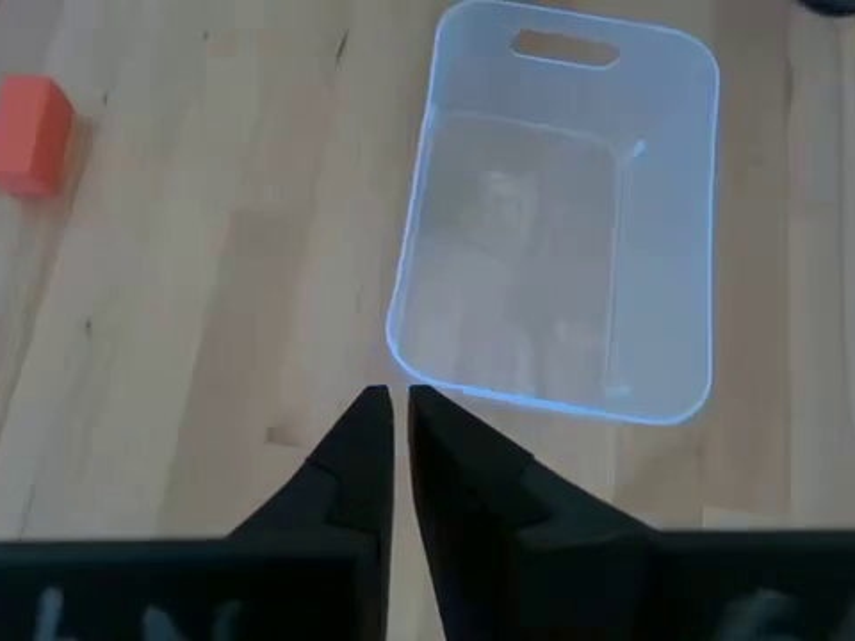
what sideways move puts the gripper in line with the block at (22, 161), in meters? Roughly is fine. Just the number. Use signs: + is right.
-0.19
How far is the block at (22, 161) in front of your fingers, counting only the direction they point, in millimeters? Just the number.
236
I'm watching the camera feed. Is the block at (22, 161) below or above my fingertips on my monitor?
above
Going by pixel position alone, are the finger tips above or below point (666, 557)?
above
